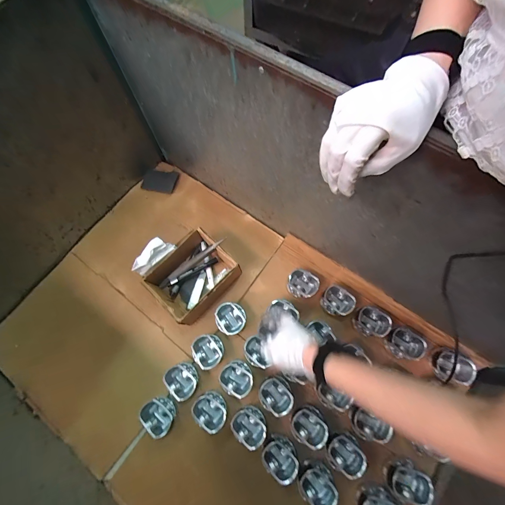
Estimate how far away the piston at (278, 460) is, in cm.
58.6
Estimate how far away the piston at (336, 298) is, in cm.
67.7
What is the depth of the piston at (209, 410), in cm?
61.0
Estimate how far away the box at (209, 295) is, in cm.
68.3
